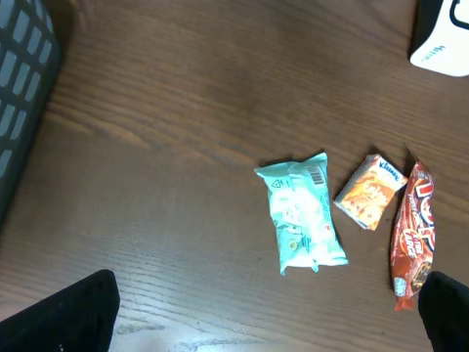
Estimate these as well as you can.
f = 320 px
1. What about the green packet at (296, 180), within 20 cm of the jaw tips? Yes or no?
No
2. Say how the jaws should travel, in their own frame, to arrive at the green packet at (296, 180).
Right by 3.1 cm / down by 8.1 cm / forward by 23.3 cm
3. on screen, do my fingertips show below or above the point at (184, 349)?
Above
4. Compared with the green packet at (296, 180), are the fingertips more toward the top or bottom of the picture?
Bottom
